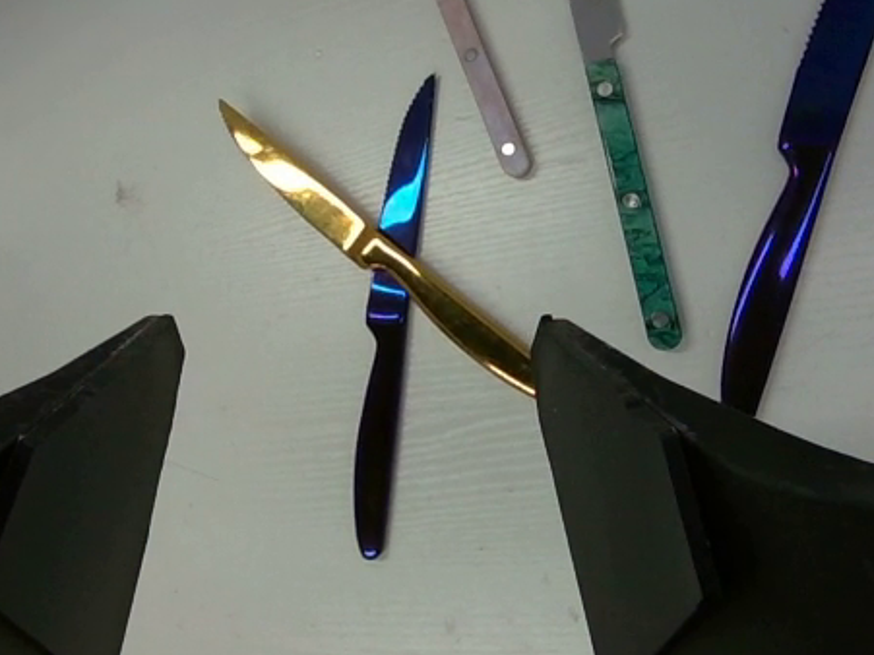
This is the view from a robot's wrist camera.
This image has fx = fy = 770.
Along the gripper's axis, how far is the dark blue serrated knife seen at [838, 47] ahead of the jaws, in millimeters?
142 millimeters
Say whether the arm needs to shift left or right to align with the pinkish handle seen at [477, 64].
right
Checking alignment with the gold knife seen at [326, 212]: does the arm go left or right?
left
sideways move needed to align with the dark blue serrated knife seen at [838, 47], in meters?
0.171 meters right
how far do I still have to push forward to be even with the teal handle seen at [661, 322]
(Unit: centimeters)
7.7 centimeters
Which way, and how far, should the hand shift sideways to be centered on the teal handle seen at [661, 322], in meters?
0.114 meters right
